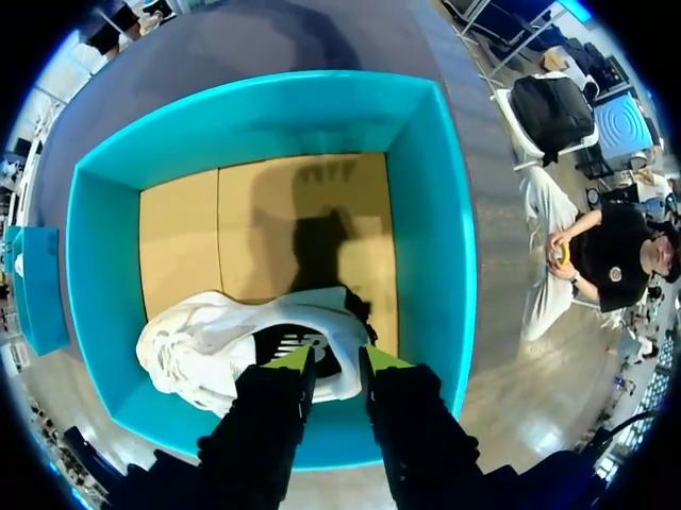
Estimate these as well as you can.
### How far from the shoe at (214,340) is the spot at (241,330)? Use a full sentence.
The distance of the spot at (241,330) from the shoe at (214,340) is about 2.3 cm.

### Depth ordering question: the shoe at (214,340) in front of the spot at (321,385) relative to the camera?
Yes

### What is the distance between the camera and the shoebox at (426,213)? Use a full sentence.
The range from the camera to the shoebox at (426,213) is 17.4 cm.

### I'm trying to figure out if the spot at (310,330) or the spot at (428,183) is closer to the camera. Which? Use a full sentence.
The nearer to the camera, of the spot at (310,330) and the spot at (428,183), is the spot at (428,183).

